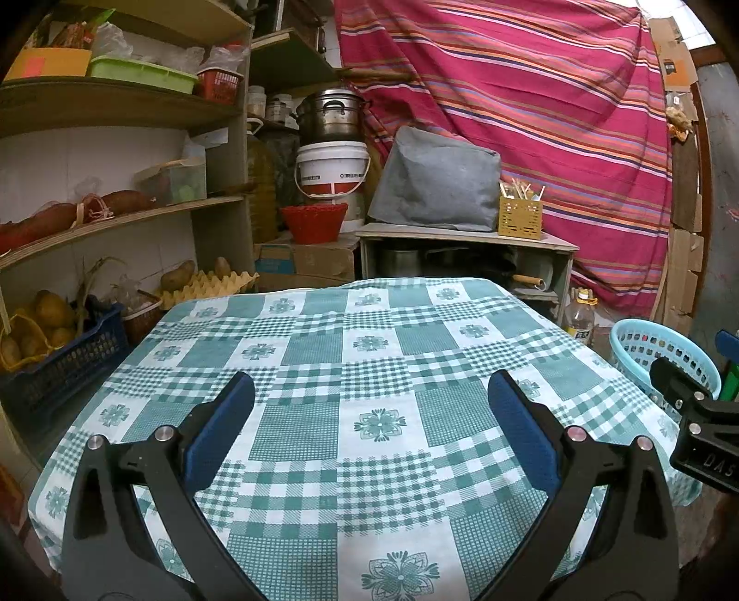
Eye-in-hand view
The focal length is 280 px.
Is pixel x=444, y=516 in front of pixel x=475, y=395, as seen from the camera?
Yes

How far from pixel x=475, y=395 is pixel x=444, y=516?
0.148 metres

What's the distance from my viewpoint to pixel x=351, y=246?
0.880 metres

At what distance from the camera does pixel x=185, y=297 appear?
0.698 metres

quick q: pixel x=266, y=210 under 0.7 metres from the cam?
No

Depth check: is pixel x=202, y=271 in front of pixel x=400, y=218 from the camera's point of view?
Yes

